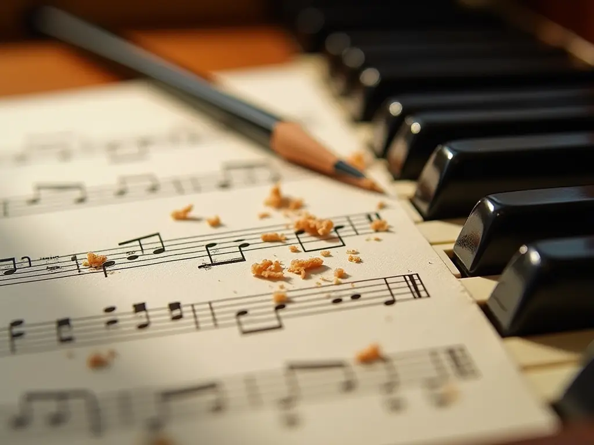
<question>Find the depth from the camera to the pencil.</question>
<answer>Around 360 mm.</answer>
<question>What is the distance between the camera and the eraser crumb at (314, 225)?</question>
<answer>Around 291 mm.</answer>
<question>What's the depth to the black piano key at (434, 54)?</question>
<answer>Around 364 mm.</answer>
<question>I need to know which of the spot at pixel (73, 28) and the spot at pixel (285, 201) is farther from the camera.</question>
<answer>The spot at pixel (73, 28).</answer>
